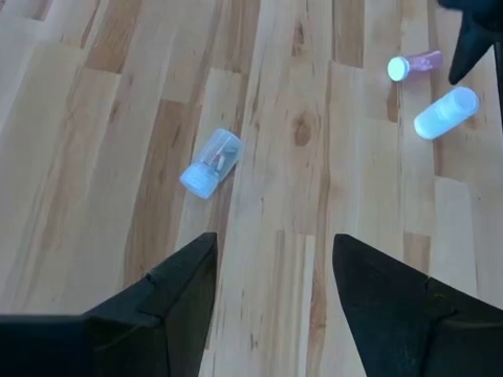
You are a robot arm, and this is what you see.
How far ahead, along the approach direction, is the fallen bottle from the gripper fingers?
[A] 8 inches
[B] 13 inches
[C] 5 inches
[A]
Relative to the hand, does the fallen bottle fall on the left or right?
[A] right
[B] left
[B]
